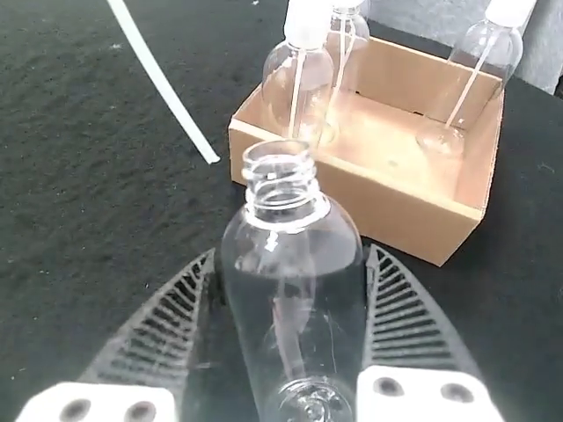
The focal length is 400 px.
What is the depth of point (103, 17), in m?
0.404
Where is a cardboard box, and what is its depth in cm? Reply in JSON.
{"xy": [391, 186], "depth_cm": 22.9}
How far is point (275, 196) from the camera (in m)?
0.106
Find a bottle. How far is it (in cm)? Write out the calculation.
Pixel: (294, 268)
Opposite edges: (225, 282), (365, 280)
Span in the image = √((365 − 225)² + (282 − 280)²) = 140 px
Physical span ≈ 4.1 cm
Distance from the camera = focal length × physical span / span in the image = 400 × 4.1 / 140 = 11.7 cm
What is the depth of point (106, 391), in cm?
7.7
